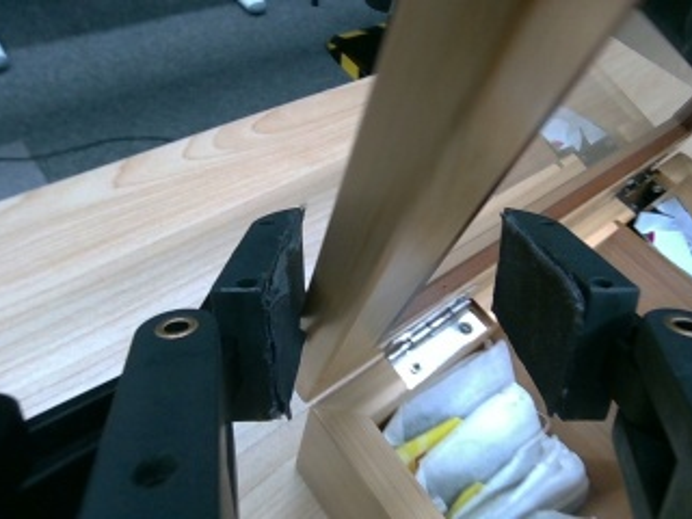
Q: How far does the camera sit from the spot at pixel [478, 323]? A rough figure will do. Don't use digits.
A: one hundred fifty-six millimetres
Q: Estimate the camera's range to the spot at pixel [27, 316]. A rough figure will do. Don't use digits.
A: two hundred ten millimetres
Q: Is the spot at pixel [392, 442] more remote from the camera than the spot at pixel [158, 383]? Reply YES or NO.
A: YES
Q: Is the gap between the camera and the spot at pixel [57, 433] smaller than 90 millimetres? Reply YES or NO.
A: YES
